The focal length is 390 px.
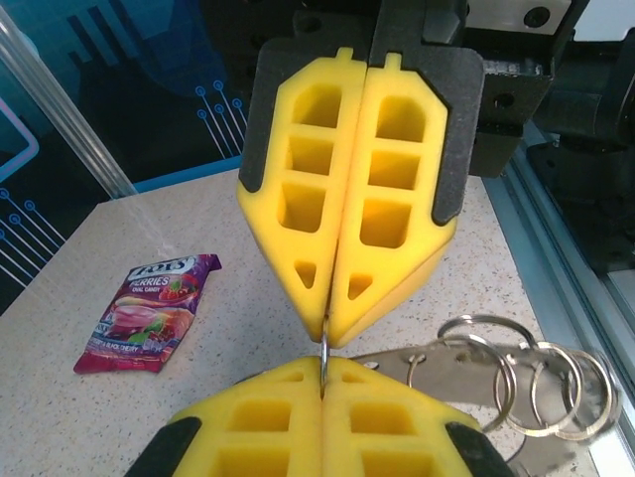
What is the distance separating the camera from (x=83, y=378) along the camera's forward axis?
420 mm

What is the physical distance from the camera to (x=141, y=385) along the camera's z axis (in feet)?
1.26

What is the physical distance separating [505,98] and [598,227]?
0.29 m

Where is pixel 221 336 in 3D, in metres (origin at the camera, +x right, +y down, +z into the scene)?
(-0.099, 0.102, 0.401)

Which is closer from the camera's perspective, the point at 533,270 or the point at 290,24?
the point at 290,24

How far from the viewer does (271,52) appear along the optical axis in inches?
3.57

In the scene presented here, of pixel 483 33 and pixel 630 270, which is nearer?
pixel 483 33

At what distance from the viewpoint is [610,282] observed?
30.7 cm

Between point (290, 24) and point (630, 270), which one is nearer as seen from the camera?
point (290, 24)

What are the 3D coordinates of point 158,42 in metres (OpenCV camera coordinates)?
(-0.264, -0.324, 0.634)

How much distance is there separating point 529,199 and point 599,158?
90 mm

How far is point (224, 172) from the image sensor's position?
701 mm

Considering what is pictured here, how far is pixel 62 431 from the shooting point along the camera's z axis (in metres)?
0.37

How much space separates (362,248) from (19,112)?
808 mm

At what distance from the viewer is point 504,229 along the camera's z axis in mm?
390

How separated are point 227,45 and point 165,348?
35.4 centimetres

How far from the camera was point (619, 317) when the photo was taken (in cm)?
28.5
